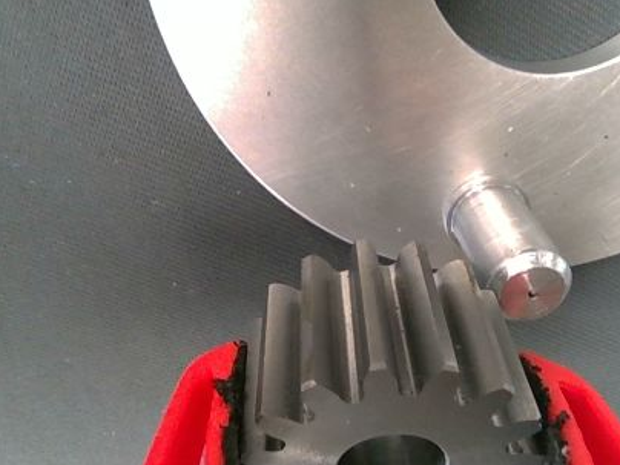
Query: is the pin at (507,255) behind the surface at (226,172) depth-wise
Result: nope
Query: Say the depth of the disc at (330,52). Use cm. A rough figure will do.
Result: roughly 10 cm
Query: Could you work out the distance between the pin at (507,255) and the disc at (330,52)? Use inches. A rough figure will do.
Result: roughly 2 in
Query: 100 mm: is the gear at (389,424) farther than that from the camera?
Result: nope
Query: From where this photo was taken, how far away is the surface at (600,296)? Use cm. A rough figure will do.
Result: roughly 14 cm
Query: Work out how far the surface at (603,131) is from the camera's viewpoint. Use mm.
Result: roughly 109 mm
